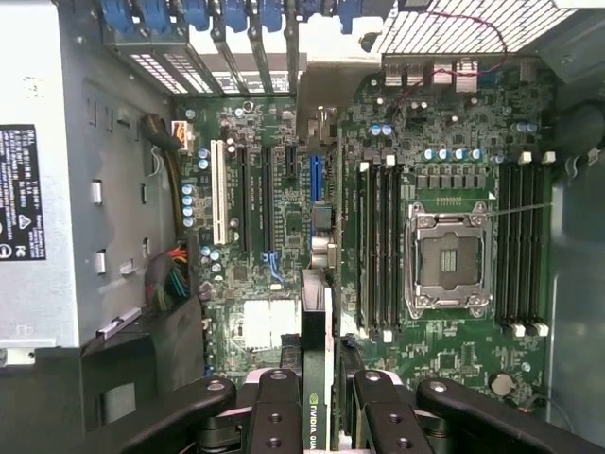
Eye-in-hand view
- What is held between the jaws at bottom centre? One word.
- GPU
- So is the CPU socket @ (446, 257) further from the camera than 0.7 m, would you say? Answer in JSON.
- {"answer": false}
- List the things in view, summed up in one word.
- Electronics
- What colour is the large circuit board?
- Green
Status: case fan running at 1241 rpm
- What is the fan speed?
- The case fan is running at 1241 rpm.
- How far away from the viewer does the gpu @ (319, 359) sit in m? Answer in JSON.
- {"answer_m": 0.127}
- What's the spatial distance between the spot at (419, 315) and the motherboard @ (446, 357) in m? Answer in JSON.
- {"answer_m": 0.047}
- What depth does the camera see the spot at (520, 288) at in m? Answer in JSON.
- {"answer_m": 0.325}
